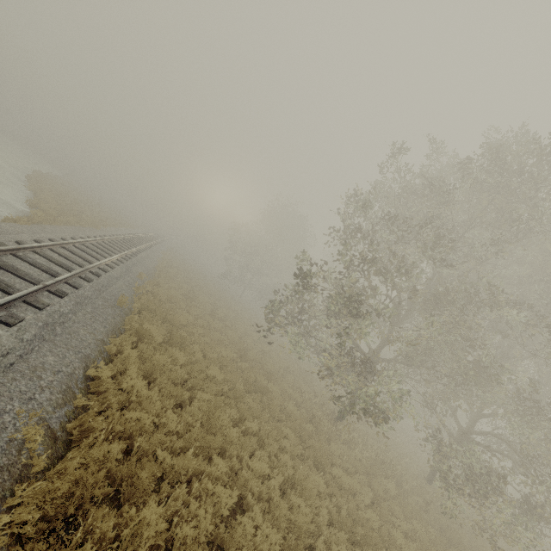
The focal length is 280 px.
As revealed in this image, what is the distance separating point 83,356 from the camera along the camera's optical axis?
20.9 ft

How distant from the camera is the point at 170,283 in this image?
20375 millimetres

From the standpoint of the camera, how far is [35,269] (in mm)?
8336

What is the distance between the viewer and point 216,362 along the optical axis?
11961 mm

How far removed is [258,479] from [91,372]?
457 centimetres

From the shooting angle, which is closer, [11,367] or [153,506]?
[153,506]

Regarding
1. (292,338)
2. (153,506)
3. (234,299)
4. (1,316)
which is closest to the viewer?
(153,506)

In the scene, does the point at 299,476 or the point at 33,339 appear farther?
the point at 299,476

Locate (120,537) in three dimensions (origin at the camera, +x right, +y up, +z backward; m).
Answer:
(-2.13, -3.62, -3.80)

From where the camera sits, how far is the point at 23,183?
869 inches

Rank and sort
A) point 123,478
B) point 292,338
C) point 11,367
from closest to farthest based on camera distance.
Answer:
point 123,478, point 11,367, point 292,338

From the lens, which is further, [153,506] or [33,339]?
[33,339]

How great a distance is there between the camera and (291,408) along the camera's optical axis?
1180 cm

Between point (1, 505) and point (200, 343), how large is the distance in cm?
954

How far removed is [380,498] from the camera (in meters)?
10.2

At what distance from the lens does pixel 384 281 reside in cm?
1134

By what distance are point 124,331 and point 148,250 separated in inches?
763

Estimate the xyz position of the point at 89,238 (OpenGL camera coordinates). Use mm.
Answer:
(-10828, 2186, -16078)

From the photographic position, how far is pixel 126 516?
416cm
